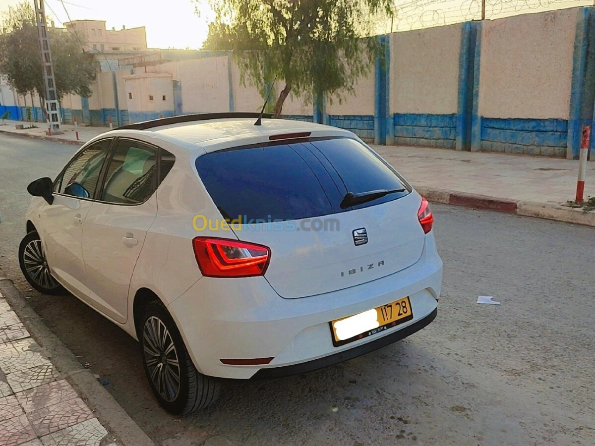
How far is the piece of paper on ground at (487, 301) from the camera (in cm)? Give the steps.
Opposite edges: (476, 300), (500, 302)
True span ≈ 20.2 cm
Apparent span = √((500 − 476)² + (302 − 300)²) = 24 px
Focal length ≈ 560 px
Distance = focal length × true span / apparent span = 560 × 20.2 / 24 = 471.3 cm
